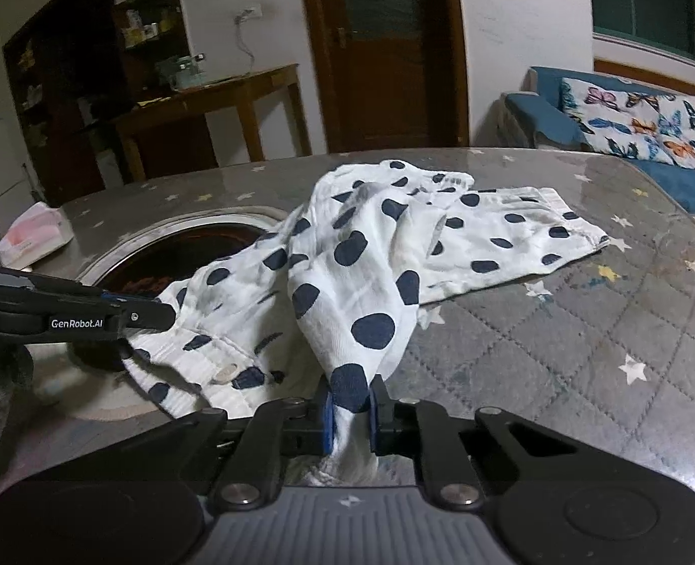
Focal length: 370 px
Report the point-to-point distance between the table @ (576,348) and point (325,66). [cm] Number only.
213.8

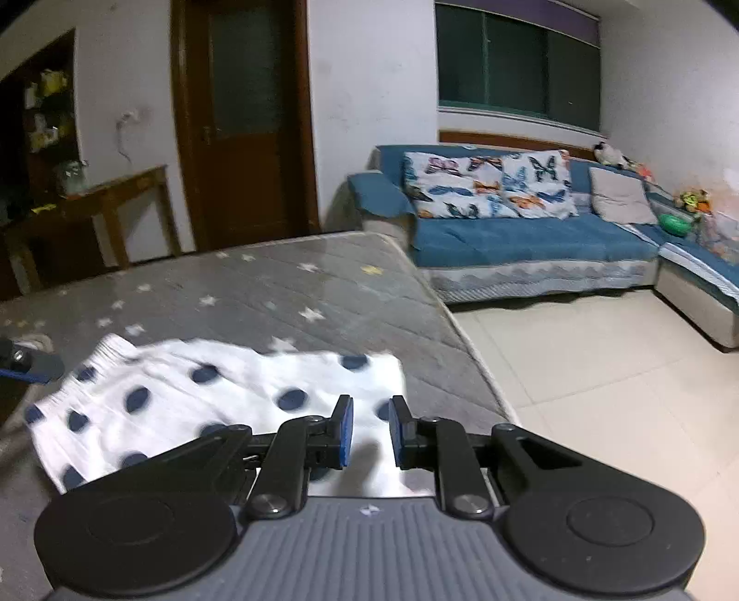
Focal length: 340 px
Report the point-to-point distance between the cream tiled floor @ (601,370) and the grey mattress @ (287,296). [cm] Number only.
131.2

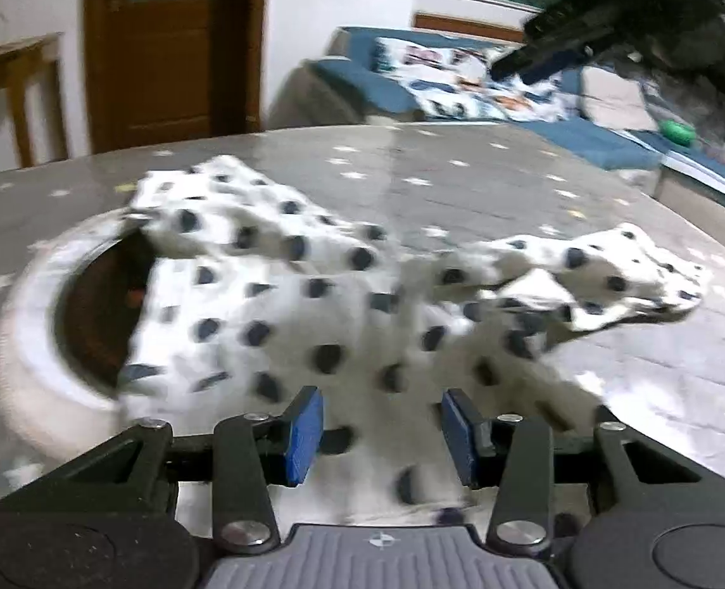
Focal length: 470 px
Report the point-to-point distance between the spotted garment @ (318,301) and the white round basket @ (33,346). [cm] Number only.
20.2

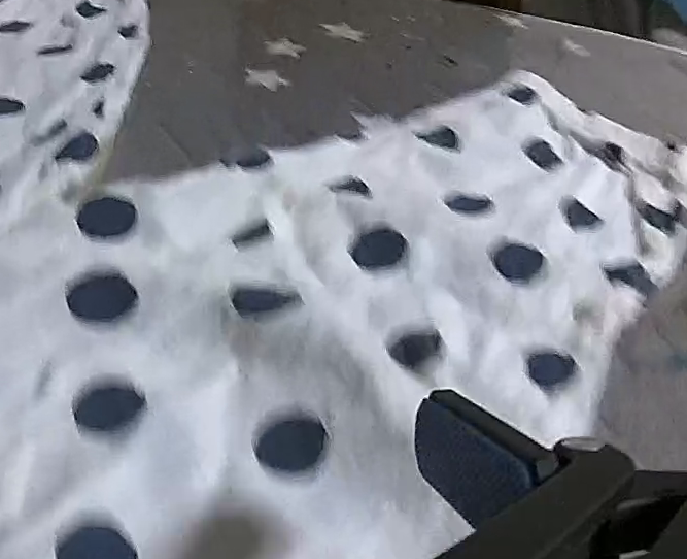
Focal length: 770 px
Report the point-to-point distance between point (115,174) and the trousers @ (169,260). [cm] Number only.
7.5

